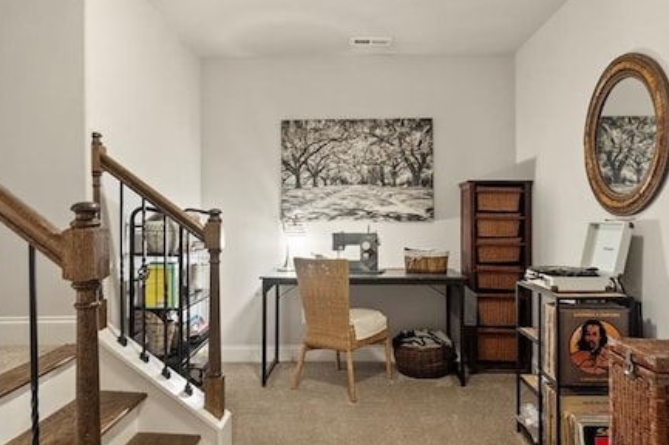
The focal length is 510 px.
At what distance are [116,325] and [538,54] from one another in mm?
3345

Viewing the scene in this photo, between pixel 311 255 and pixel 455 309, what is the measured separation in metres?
1.27

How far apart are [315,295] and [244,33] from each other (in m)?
2.00

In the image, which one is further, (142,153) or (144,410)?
(142,153)

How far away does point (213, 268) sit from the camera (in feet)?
8.26

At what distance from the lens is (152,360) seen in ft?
8.40

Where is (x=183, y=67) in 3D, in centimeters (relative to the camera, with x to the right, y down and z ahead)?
(-116, -119, 395)

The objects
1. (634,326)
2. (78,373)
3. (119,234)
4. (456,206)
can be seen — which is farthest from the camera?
(456,206)

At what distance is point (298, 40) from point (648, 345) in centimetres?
314

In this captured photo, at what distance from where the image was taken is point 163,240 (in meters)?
2.78

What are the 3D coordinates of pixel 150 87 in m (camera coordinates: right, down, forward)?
(-1.18, -0.87, 3.33)

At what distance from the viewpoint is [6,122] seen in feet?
8.41

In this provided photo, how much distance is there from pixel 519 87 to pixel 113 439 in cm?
373

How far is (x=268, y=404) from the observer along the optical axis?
128 inches

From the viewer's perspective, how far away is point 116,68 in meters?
2.87

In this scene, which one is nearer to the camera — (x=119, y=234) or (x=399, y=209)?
(x=119, y=234)

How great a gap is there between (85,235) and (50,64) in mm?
1738

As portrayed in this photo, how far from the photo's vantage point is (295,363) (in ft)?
13.8

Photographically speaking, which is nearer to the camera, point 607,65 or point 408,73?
point 607,65

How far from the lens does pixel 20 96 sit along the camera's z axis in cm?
256

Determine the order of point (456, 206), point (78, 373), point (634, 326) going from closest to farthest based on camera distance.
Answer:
point (78, 373)
point (634, 326)
point (456, 206)

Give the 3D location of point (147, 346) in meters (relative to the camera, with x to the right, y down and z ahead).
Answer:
(-1.00, 0.66, 2.77)

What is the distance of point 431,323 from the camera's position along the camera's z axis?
4.29m
